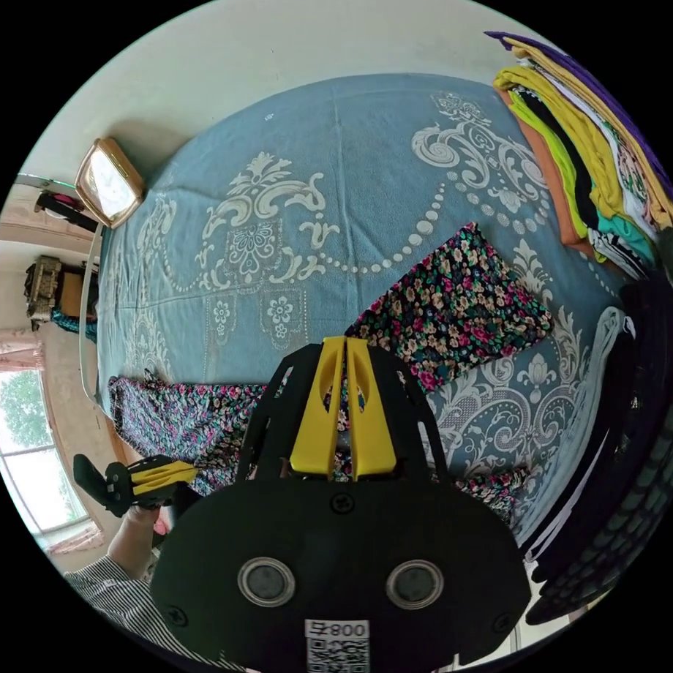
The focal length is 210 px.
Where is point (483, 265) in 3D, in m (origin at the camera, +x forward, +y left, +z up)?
(0.223, -0.195, 0.097)

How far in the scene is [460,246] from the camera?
0.767 ft

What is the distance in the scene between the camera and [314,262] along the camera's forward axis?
1.002ft

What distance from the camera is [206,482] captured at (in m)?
0.364

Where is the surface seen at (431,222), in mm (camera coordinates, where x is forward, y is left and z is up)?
(256, -138, 169)

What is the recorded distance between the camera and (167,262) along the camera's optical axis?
1.386 feet

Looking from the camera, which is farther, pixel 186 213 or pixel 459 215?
pixel 186 213

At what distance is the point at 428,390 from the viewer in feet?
0.825

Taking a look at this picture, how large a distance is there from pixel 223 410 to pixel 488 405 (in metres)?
0.444

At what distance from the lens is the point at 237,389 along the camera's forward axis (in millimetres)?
337

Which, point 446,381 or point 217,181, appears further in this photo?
point 217,181

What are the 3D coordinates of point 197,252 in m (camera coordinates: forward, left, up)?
(0.384, 0.312, 0.190)

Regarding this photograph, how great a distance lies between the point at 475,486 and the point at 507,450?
0.073 metres

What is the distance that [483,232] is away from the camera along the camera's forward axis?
0.772 feet

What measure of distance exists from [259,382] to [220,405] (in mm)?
107

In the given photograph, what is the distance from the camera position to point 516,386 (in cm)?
22.0

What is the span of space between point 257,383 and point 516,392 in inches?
16.11

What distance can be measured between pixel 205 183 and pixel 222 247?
24.6cm

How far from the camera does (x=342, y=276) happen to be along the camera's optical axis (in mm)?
293

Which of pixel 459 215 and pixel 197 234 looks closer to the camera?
pixel 459 215

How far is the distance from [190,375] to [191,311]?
0.460 ft
